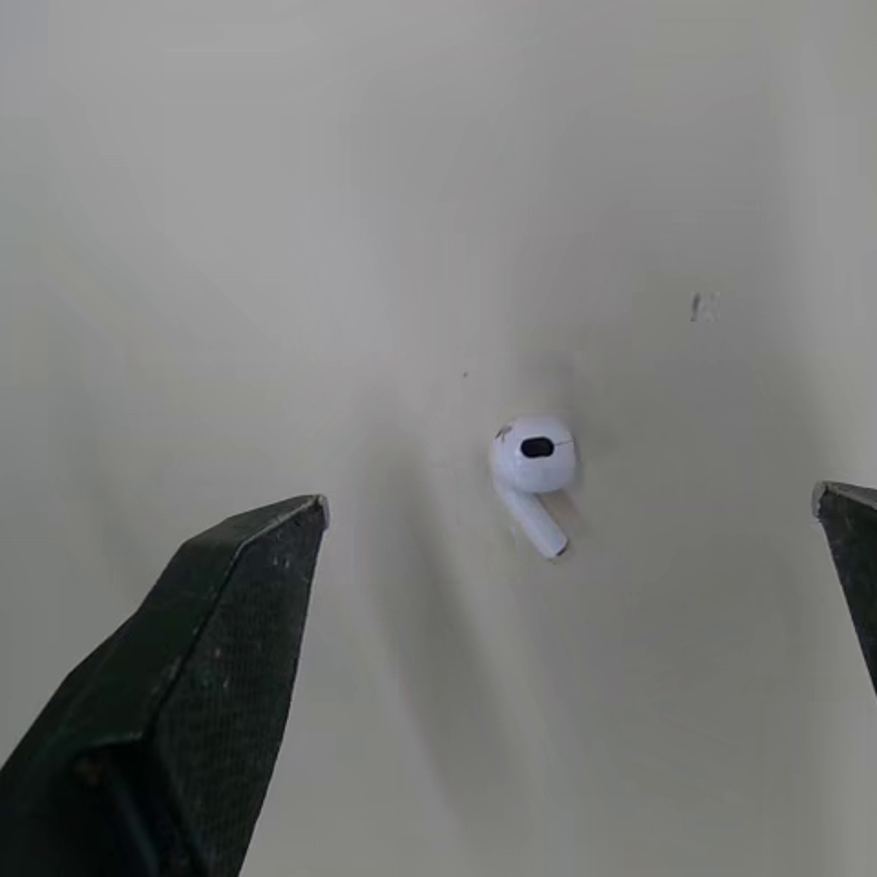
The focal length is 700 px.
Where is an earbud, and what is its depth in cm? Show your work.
Location: (534, 448)
Edges: (496, 487), (563, 487)
Span in pixels = 563 − 496 = 67 px
True span ≈ 1.4 cm
Depth = focal length × true span ÷ span in pixels = 700 × 1.4 ÷ 67 = 14.6 cm
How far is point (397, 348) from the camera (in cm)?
13.4
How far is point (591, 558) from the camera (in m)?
0.149
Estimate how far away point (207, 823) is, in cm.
6.4
